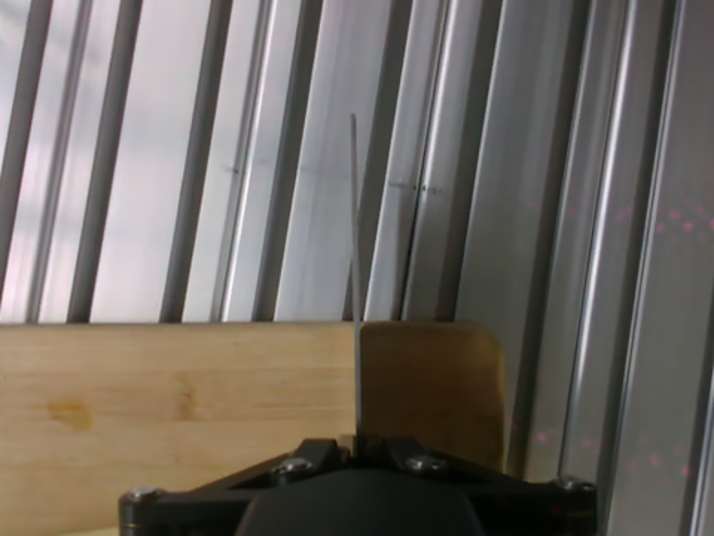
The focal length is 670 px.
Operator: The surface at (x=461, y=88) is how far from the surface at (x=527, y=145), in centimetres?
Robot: It comes to 3.8cm.
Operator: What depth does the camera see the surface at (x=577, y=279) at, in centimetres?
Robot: It's about 29.4cm away.
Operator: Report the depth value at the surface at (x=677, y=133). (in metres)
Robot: The depth is 0.295m.
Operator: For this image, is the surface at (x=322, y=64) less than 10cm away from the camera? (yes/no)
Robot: no
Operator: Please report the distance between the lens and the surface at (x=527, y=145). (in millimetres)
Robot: About 296mm.
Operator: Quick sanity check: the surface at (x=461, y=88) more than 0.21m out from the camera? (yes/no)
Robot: yes
